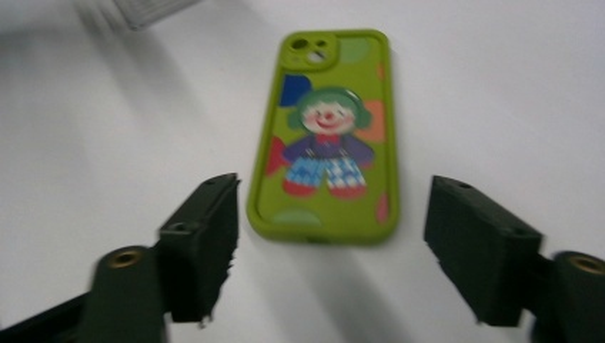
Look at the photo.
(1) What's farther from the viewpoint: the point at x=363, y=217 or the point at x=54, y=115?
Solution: point at x=54, y=115
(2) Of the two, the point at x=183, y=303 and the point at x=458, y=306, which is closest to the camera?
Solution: point at x=183, y=303
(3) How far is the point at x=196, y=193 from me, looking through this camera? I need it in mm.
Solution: 84
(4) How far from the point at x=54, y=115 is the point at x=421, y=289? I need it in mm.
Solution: 274
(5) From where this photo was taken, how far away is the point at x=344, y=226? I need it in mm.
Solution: 146
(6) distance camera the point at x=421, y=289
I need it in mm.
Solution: 138
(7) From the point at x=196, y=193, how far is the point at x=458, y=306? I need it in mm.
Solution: 120
